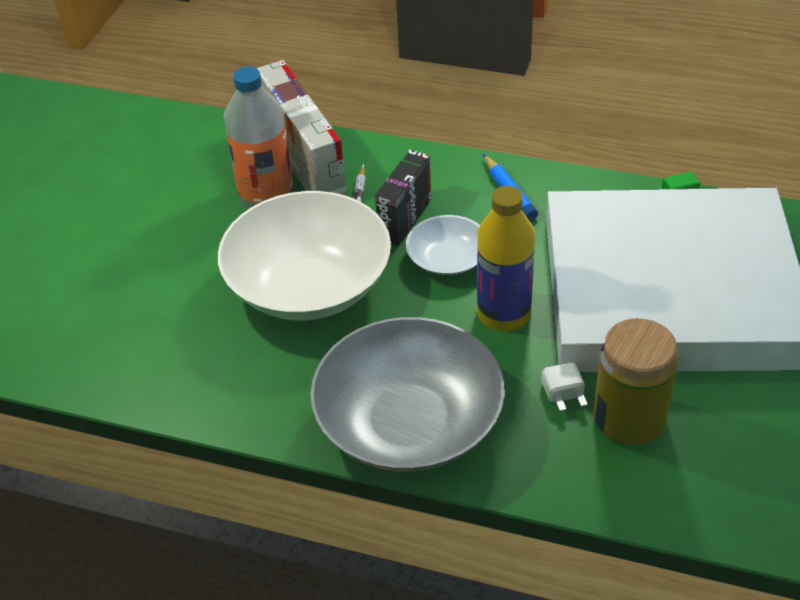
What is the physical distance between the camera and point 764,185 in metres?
2.478

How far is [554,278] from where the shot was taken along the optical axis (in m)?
1.285

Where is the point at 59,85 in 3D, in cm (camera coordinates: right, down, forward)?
(-45.8, -28.8, 161.9)

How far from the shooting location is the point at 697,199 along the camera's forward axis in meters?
1.342

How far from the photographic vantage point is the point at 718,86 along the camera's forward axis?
271.3cm

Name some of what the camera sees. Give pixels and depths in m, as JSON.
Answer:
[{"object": "bottle", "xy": [257, 141], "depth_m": 1.348}, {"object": "bowl", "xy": [304, 254], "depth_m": 1.366}]

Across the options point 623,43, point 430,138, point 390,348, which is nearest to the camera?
point 390,348

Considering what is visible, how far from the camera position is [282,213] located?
1.364m

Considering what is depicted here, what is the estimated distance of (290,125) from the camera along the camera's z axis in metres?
1.405

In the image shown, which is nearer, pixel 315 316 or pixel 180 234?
pixel 315 316

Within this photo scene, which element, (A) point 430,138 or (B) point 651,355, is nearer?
(B) point 651,355

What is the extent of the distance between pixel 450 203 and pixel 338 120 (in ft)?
4.306

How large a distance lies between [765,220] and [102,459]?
4.058 ft

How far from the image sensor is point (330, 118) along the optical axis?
2694 millimetres

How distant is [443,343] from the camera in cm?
123.5

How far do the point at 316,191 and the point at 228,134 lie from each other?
0.118m

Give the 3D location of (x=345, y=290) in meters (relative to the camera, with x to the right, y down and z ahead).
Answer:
(-0.060, -0.010, 1.325)

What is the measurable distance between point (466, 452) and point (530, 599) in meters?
0.279
